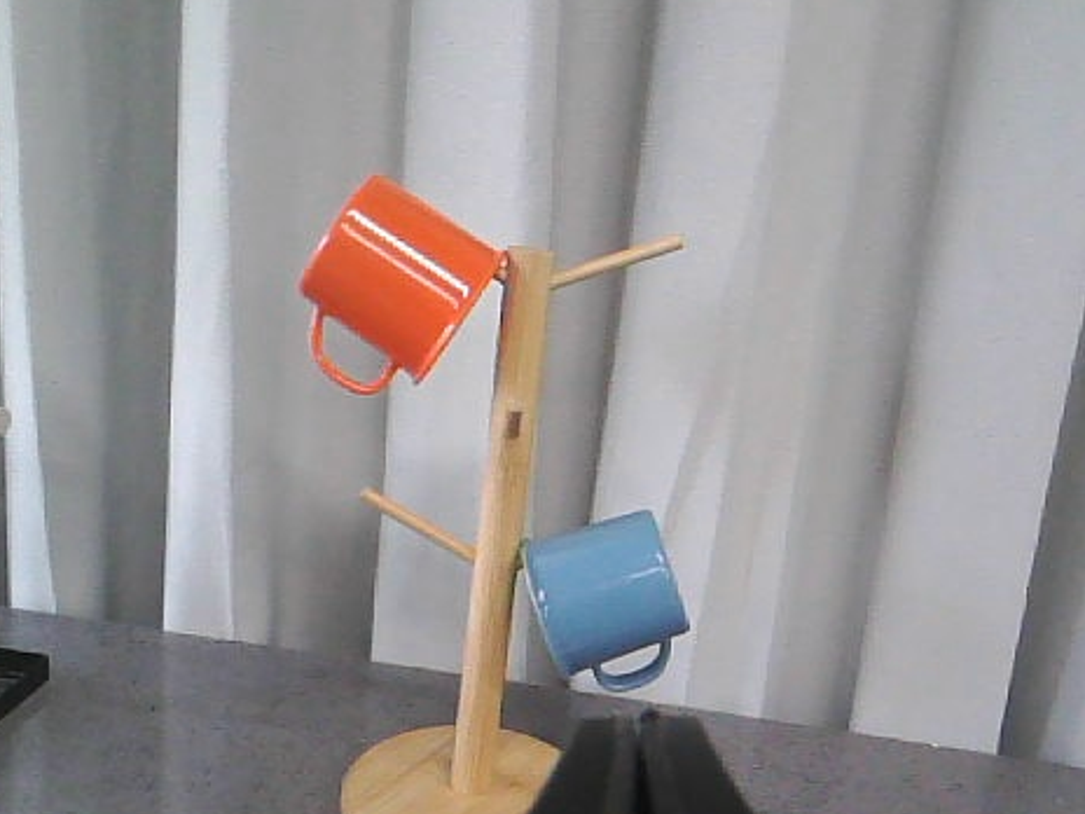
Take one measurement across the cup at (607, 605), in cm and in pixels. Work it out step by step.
Actual size ~ 6.7 cm
Endpoints: (540, 628), (673, 584)
Size in pixels = sqrt((673 - 540)**2 + (628 - 584)**2) = 140 px
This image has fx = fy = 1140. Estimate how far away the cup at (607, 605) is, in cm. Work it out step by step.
Depth = focal length * actual size / size in pixels = 1140 * 6.7 / 140 = 54.6 cm
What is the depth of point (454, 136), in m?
0.653
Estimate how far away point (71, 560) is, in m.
0.743
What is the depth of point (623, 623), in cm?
54.8
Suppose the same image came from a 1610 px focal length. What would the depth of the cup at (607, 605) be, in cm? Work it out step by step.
Depth = focal length * actual size / size in pixels = 1610 * 6.7 / 140 = 77.0 cm
